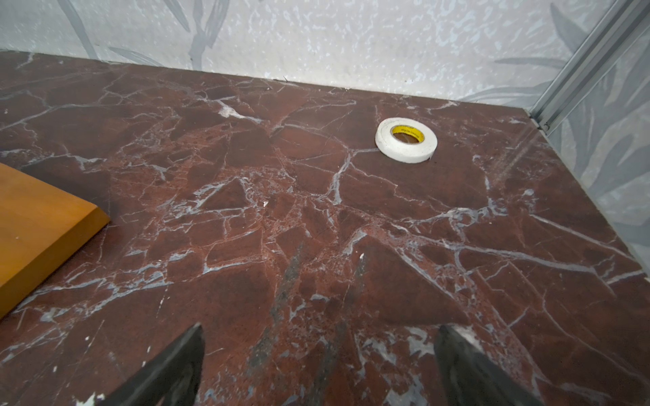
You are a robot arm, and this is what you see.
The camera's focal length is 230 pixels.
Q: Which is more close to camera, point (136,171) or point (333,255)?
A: Point (333,255).
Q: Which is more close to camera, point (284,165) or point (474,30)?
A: Point (284,165).
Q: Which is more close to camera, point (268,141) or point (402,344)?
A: Point (402,344).
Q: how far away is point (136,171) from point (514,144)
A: Approx. 18.1 inches.
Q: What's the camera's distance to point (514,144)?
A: Approx. 11.8 inches.
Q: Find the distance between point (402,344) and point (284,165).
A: Approx. 7.5 inches.
